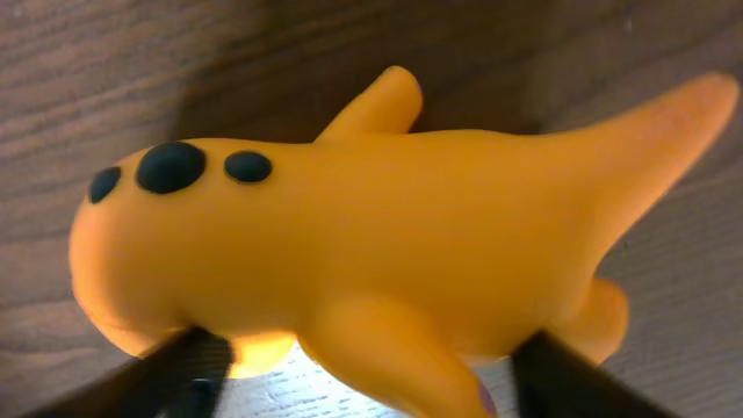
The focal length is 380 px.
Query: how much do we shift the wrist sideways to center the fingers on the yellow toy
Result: About 0.4 centimeters right.
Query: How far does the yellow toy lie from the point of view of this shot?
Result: Its depth is about 8.2 centimeters.
